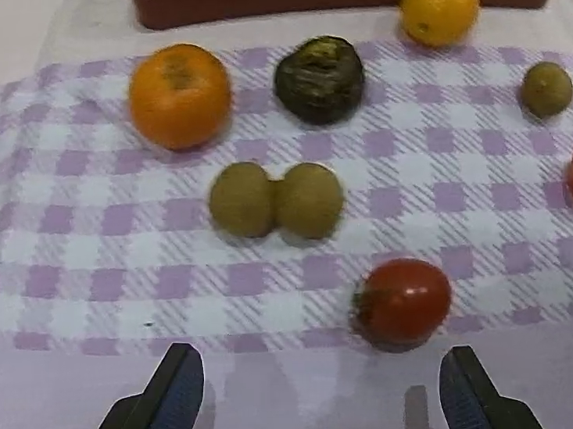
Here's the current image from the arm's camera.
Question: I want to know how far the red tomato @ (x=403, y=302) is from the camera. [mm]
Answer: It's 142 mm away.

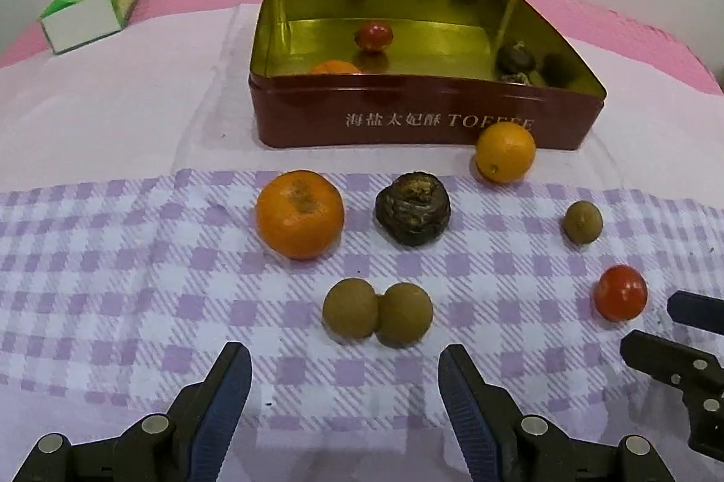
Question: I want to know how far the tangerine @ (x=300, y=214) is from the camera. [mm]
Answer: It's 163 mm away.

